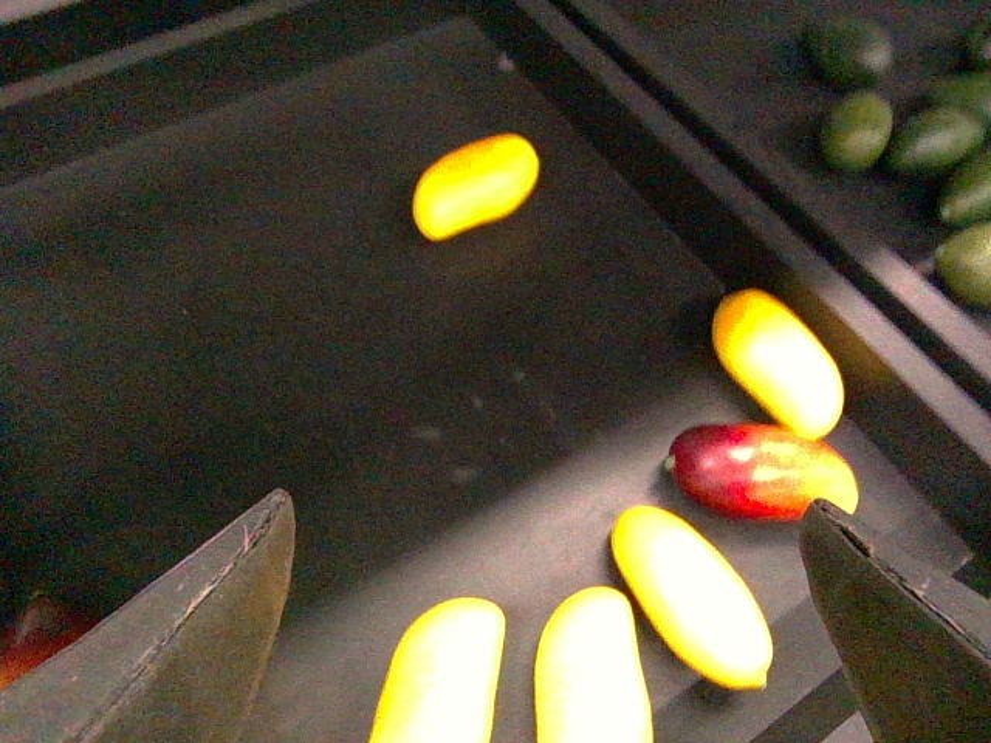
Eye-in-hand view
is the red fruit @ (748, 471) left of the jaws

No.

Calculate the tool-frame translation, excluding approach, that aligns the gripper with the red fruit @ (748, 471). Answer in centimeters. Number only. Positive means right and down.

[15.5, 18.1]

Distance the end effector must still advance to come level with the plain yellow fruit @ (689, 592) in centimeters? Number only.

17.0

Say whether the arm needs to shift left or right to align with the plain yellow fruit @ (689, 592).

right

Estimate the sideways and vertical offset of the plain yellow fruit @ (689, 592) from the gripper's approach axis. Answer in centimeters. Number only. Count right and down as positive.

[10.4, 21.5]

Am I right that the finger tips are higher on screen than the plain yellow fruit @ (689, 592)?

Yes.

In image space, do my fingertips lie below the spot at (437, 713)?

No.

